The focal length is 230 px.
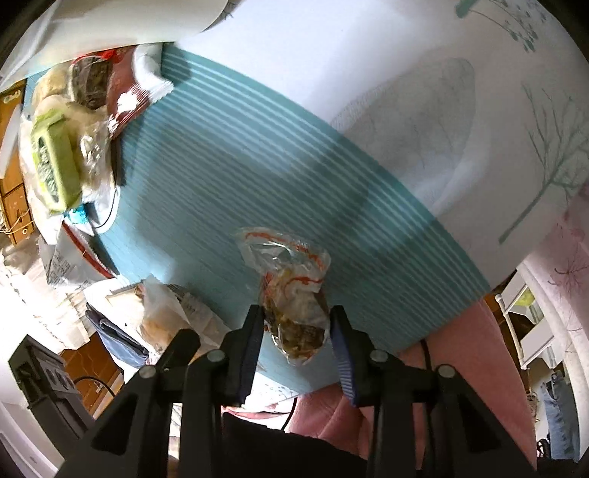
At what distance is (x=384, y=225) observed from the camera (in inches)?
4.46

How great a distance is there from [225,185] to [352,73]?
8.8cm

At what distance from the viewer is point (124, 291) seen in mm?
234

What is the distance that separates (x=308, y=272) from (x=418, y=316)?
88mm

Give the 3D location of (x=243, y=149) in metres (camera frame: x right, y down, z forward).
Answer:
(-0.026, -0.046, 0.112)

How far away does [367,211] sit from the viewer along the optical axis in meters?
0.112

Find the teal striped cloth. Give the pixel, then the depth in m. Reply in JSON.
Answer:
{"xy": [238, 172], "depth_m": 0.119}

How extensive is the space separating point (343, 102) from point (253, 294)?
13.6 centimetres

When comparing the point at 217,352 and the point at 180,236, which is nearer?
the point at 217,352

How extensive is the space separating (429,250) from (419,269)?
14 millimetres

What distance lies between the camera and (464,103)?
0.071 m

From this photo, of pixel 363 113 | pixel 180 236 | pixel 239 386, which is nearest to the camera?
pixel 239 386

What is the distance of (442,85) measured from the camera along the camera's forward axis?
0.231 feet

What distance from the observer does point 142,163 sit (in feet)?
0.430

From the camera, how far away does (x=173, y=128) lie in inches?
4.45

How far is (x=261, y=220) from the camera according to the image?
13.1 cm

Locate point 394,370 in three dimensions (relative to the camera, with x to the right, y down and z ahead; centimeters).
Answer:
(3.4, 4.4, 6.5)

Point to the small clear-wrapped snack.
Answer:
(292, 293)

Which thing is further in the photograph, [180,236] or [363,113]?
[180,236]
